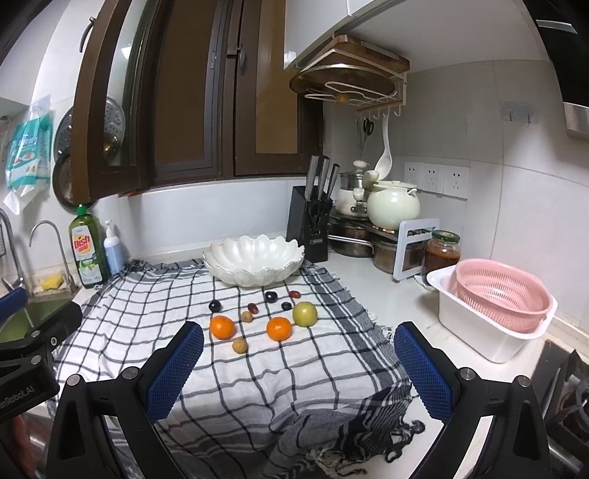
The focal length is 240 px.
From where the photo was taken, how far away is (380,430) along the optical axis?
19.7cm

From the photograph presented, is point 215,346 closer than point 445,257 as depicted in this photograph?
Yes

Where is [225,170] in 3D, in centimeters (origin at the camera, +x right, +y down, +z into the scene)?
(-24.5, -24.7, 79.8)

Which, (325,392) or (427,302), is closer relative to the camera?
(325,392)

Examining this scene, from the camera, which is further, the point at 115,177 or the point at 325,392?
the point at 115,177

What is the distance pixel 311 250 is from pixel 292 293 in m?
0.21

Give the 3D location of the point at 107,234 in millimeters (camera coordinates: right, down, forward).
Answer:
(-583, -25, 570)

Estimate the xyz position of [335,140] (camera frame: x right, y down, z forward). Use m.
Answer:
(0.157, -0.386, 0.852)

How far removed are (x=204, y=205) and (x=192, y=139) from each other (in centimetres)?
29.2

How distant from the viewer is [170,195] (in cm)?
68.0

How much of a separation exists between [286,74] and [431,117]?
573 mm

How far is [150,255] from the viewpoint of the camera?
69.0 cm

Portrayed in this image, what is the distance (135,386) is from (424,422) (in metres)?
0.34

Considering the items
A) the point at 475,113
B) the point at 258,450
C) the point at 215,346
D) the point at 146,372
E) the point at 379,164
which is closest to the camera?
the point at 146,372

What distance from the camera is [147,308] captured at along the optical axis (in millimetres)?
465

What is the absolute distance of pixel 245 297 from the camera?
0.54 metres

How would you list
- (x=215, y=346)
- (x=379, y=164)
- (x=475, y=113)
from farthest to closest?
(x=379, y=164) → (x=475, y=113) → (x=215, y=346)

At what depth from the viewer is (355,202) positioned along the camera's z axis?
0.74m

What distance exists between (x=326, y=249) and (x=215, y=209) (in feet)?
1.26

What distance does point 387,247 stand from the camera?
2.080ft

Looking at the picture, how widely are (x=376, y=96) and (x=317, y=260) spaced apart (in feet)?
1.81

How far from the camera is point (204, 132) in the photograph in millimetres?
795

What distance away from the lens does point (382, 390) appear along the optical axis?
0.868 feet
